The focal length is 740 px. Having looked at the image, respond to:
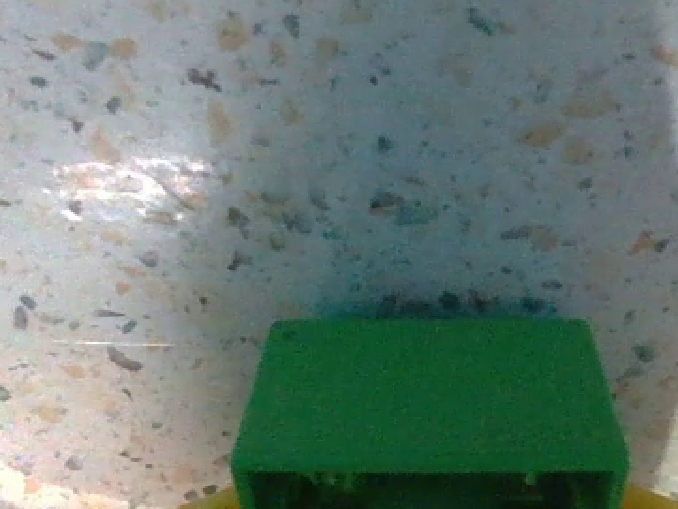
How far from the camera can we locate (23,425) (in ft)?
0.308

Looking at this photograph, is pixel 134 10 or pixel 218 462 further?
pixel 218 462

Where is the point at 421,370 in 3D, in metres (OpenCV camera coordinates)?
(0.008, 0.011, 0.069)

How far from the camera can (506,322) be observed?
0.074 m

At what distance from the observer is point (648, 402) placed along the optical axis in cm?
8.0

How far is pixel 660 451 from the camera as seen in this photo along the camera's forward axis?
8.4 cm

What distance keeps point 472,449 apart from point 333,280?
0.024m

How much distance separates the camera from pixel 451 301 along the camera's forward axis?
3.01 inches

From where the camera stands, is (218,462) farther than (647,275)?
Yes

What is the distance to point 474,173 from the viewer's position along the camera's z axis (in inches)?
2.68

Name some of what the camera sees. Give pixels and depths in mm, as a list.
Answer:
- green brick [431, 434]: 63 mm

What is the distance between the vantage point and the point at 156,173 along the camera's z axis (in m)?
0.073

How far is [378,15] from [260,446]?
38 mm

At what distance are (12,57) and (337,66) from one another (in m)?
0.029

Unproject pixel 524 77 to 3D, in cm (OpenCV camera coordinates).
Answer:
(1.6, -1.5, 6.3)

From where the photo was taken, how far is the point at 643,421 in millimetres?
82

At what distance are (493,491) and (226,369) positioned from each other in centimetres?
3.2
